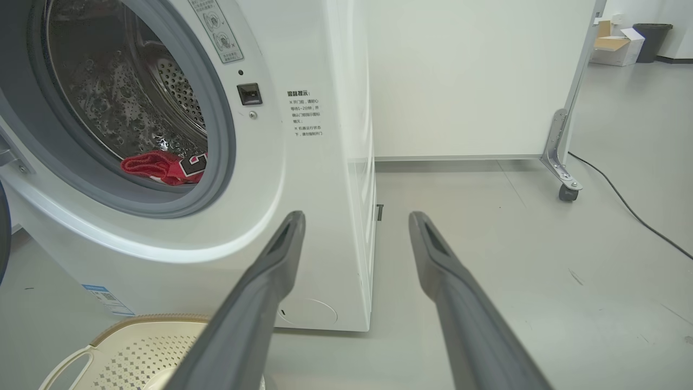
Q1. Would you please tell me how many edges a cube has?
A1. A cube has twelve edges.

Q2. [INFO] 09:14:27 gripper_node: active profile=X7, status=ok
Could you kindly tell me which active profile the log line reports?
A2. The log line reports the active profile as X7.

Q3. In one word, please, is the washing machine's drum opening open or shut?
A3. Open

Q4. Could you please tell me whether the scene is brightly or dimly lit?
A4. The scene is brightly and fairly evenly lit.

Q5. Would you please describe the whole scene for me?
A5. A white front-loading washing machine stands on a pale grey floor, with a red item inside its drum and a cream perforated basket in front of it. To the right is a white panel on a wheeled metal stand, with a black cable running across the floor nearby. Two grey gripper fingers reach in from the bottom of the view.

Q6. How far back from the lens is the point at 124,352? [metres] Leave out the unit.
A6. 0.421

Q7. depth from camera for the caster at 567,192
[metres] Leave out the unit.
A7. 0.751

